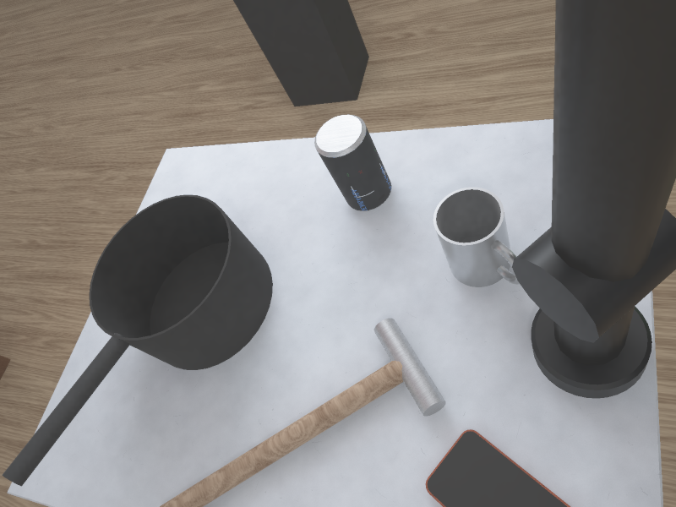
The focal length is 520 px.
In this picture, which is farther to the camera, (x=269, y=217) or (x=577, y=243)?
(x=269, y=217)

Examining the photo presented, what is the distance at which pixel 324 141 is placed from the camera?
62.8 centimetres

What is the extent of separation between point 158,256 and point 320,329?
0.273 m

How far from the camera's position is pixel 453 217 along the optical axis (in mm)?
589

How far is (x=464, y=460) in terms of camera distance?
1.658 feet

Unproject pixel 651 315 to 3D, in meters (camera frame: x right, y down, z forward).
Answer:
(0.311, 0.061, 0.519)

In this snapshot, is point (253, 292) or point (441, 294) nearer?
point (441, 294)

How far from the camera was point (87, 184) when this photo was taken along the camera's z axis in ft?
8.066

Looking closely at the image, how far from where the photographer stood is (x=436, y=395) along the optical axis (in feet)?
1.739

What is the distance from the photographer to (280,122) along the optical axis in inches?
86.37

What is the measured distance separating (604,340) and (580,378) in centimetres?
6.5

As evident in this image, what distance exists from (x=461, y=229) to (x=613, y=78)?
0.416 m

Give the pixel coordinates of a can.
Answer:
(353, 162)

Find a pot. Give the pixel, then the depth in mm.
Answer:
(160,294), 761 mm

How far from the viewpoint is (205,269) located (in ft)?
2.476

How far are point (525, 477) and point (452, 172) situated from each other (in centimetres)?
37.7

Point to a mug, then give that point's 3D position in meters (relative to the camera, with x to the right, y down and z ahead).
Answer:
(474, 224), at (0.159, -0.034, 0.609)

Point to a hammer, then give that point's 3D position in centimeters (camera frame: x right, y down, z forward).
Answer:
(325, 417), at (-1.3, 17.4, 55.9)

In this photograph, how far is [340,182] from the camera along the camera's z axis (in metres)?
0.662

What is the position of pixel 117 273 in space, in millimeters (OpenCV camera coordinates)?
(-294, 26, 699)

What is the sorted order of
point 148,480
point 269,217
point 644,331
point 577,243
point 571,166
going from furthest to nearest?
point 269,217 > point 148,480 > point 644,331 > point 577,243 > point 571,166
